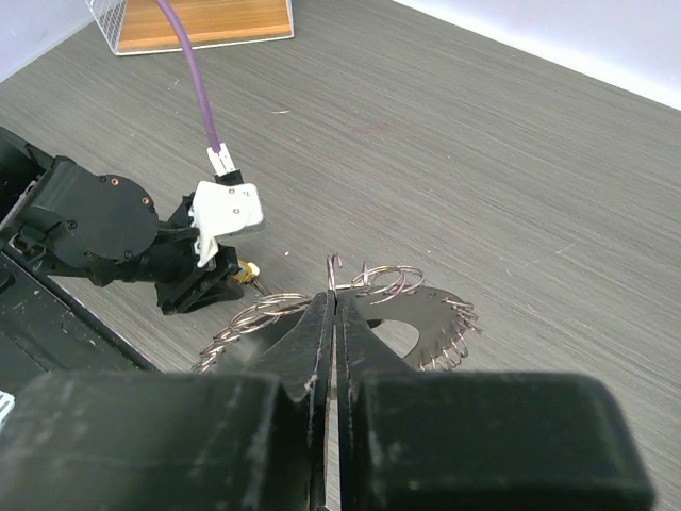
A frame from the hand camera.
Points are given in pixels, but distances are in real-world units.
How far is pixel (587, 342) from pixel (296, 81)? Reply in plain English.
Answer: Straight-line distance, pixel (587, 342) to pixel (296, 81): 21.2in.
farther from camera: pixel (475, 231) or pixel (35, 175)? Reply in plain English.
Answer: From the camera's viewpoint, the farther of pixel (475, 231) and pixel (35, 175) is pixel (475, 231).
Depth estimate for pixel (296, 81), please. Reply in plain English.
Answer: The estimated depth of pixel (296, 81) from the camera is 25.6in.
